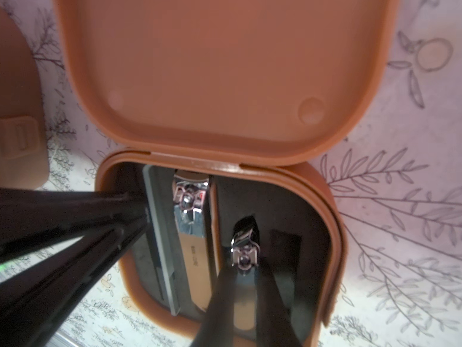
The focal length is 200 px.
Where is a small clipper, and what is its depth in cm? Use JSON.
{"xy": [191, 184], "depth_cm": 8.4}
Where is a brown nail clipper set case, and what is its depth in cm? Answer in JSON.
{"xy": [195, 50], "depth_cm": 7.1}
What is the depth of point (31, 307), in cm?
6.7
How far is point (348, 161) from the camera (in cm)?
7.5
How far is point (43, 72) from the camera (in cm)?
10.1
